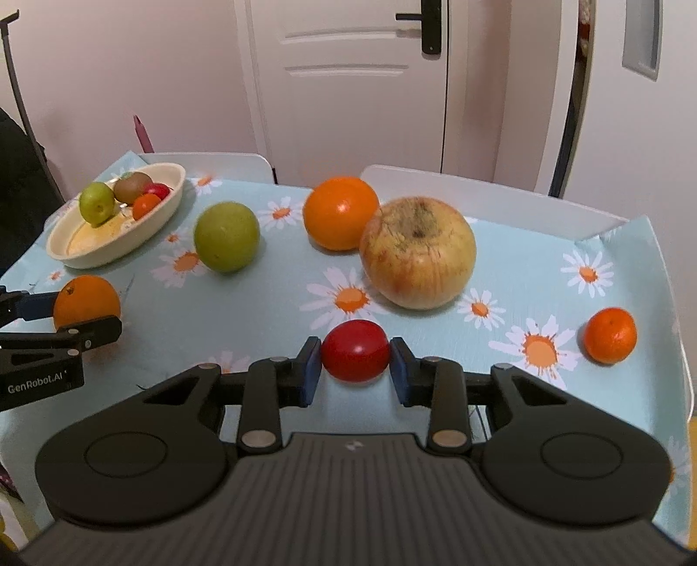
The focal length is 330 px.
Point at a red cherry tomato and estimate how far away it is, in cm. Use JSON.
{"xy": [355, 351], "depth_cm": 12.8}
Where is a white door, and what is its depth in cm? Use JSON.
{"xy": [349, 87], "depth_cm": 107.0}
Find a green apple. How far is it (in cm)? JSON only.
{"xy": [227, 237], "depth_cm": 22.3}
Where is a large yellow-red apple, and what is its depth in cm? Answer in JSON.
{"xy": [418, 253], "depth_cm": 17.5}
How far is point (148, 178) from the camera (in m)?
0.35
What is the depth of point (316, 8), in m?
0.89
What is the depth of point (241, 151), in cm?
130.0
